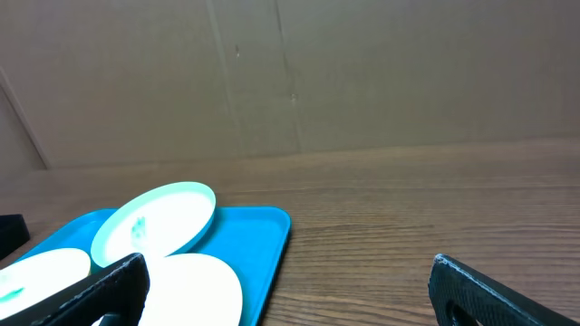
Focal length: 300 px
the light blue plate @ [159, 217] z distance from camera: 48.4cm
camera depth of the tray @ [263, 240]: 40.0cm
camera depth of the white plate @ [196, 290]: 33.4cm
the spot at [399, 253] depth value: 33.8cm
camera distance difference the spot at [252, 167] vs the spot at [553, 291]: 36.9cm
camera range to the spot at [112, 146]: 80.3cm
